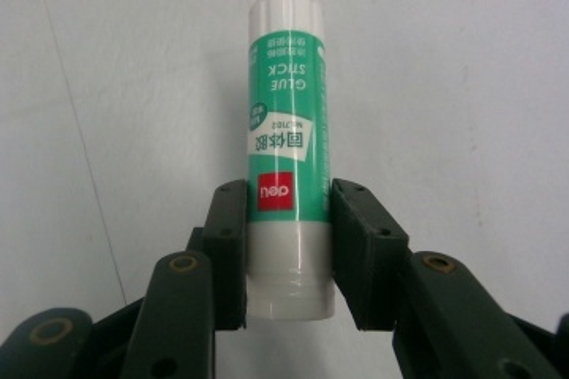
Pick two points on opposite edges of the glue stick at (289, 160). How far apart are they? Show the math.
Physical size ≈ 2.1 cm
Endpoints: (248, 160), (327, 160)
Size in the image = 327 − 248 = 79 px
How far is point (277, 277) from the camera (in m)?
0.08
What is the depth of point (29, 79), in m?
0.15
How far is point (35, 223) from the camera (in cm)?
13.9
